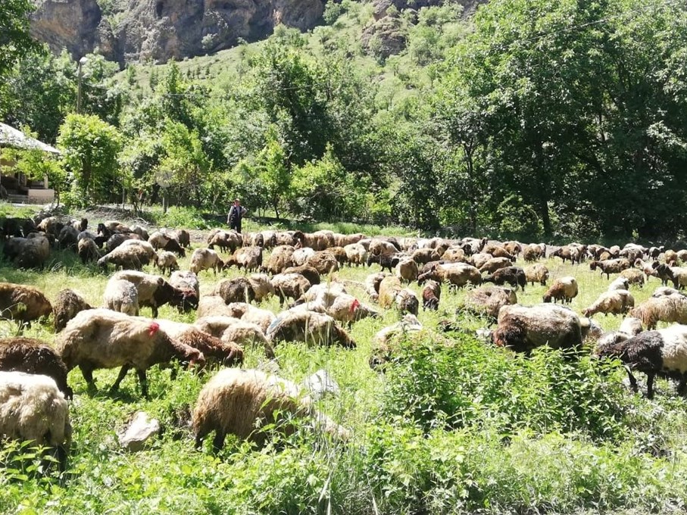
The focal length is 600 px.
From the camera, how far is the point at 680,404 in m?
7.21

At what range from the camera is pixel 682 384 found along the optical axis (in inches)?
303

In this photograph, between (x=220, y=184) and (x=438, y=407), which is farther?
(x=220, y=184)

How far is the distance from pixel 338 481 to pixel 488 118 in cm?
3085

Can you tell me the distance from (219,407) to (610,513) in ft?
11.2

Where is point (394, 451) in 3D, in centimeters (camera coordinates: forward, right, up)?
(470, 40, -153)

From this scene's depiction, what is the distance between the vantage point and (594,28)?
1234 inches

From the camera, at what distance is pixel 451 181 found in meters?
33.4

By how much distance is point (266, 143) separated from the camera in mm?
38346

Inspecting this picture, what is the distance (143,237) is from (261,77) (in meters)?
22.9

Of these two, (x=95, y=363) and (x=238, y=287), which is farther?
(x=238, y=287)

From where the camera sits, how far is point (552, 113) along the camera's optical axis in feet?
104

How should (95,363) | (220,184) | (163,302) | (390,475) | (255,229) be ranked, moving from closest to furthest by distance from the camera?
1. (390,475)
2. (95,363)
3. (163,302)
4. (255,229)
5. (220,184)

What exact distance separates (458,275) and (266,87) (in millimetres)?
27876

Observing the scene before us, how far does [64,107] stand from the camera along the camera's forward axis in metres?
51.1

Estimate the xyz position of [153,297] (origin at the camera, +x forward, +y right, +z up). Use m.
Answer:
(10.95, -3.45, -0.72)

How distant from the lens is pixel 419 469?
4713mm

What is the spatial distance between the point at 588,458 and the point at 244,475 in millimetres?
2898

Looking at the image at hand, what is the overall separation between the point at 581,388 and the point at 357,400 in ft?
8.26

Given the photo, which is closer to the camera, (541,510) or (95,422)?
(541,510)

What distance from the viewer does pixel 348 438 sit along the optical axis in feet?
16.4

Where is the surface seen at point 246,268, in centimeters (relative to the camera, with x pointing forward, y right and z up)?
(1646, -265, -30)

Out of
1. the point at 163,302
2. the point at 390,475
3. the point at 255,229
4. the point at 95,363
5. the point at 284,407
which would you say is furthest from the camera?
the point at 255,229
